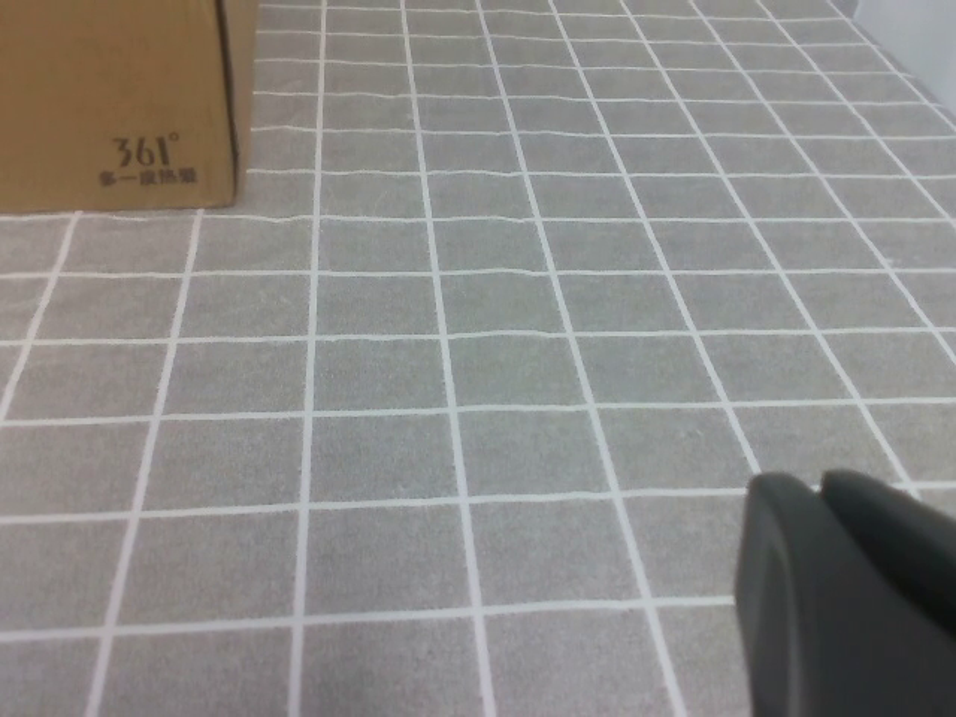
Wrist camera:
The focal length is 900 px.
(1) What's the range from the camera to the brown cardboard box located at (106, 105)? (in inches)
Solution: 13.6
